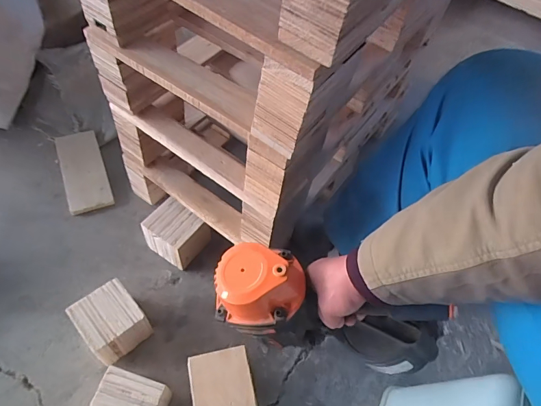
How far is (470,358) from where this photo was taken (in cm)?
72.7

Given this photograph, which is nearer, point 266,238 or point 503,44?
point 266,238

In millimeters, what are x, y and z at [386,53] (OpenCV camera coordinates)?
(175, -225, 577)

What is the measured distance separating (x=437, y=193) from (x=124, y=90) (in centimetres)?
47.0

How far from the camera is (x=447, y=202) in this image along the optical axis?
36.8cm

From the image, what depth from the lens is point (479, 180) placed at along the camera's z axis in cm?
35.4

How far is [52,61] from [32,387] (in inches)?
30.13

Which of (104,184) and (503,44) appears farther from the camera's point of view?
(503,44)

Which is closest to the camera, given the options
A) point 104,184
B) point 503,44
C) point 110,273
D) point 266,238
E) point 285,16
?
point 285,16

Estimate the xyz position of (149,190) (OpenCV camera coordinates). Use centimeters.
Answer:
(-25.4, -2.7, 80.6)

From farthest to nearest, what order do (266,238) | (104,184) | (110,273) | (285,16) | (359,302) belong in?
(104,184) → (110,273) → (266,238) → (359,302) → (285,16)

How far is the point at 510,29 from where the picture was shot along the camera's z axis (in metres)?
1.241

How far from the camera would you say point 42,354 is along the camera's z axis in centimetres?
67.2

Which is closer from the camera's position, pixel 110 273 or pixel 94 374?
pixel 94 374

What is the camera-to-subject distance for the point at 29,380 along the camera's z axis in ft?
2.124

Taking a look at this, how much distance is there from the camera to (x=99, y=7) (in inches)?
19.23

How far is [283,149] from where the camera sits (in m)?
0.450

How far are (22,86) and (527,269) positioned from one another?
1.049 metres

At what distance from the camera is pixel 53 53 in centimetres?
100.2

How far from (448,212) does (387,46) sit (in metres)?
0.319

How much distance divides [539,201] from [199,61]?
60.8 cm

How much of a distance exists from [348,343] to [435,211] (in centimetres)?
27.5

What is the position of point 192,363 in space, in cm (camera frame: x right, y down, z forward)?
(-12.2, 25.0, 59.6)
